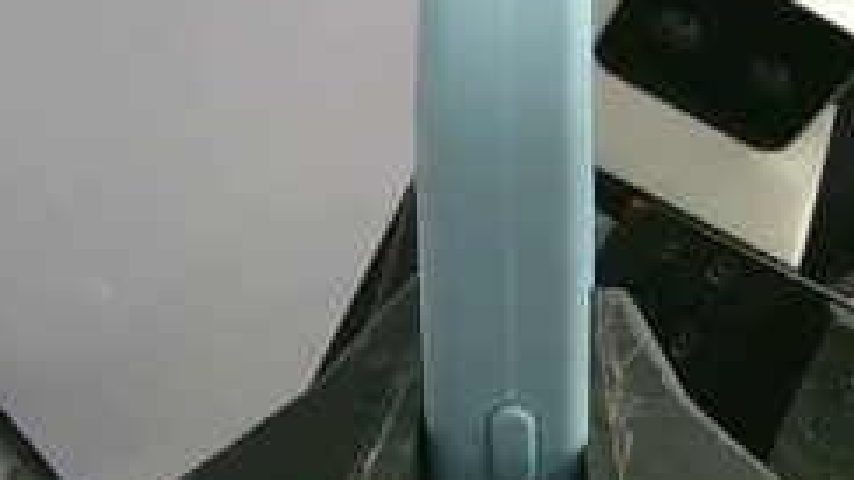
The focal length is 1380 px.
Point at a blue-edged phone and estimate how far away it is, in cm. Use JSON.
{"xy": [502, 75], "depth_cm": 9.2}
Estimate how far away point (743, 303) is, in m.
0.24
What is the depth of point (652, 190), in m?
0.26
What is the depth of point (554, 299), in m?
0.09
